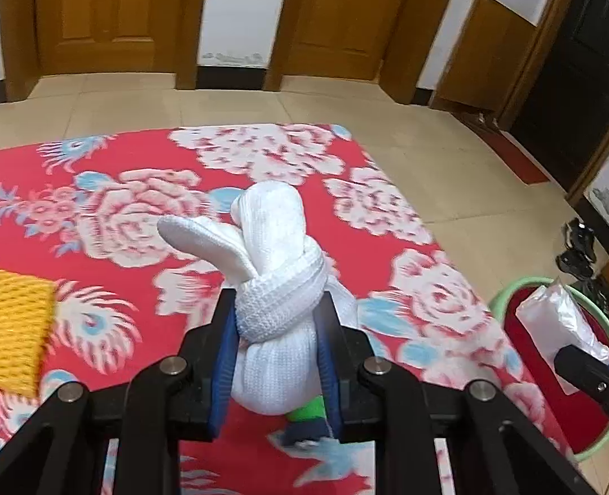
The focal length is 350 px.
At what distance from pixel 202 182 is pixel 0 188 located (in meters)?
0.201

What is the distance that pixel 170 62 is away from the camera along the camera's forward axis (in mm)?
1508

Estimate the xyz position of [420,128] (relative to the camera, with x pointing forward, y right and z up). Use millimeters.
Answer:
(1844, 684, 673)

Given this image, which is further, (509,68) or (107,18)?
(509,68)

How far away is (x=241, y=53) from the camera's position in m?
1.457

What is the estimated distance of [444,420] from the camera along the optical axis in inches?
2.67

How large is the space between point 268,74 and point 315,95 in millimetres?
296

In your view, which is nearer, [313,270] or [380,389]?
[380,389]

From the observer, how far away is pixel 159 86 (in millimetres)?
1454

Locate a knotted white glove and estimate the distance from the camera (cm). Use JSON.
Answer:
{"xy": [278, 284], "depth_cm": 10.3}

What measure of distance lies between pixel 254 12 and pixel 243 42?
15.8 centimetres

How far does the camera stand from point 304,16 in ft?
5.209

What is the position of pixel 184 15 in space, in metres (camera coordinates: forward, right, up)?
(1.203, -0.516, 1.008)

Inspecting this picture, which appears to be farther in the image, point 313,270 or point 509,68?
point 509,68

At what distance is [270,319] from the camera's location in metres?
0.103

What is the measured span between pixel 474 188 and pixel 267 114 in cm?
106.4

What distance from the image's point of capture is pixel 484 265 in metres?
1.193

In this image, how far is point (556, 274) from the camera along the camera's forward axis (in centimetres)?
128.1
